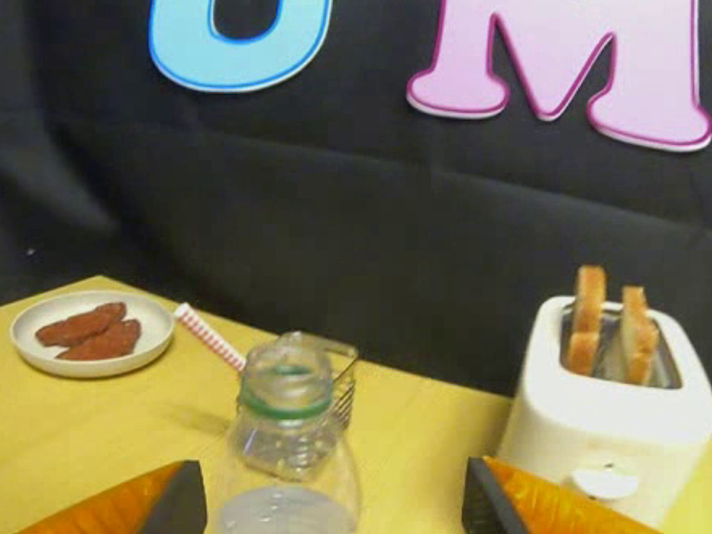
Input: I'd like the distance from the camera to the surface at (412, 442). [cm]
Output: 46.5
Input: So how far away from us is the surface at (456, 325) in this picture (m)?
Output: 0.622
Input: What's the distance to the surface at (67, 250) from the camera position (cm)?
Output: 87.2
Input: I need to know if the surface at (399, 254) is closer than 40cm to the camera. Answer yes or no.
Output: no
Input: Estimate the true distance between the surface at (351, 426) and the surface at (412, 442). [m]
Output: 0.062
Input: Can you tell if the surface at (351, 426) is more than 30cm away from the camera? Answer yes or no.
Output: yes
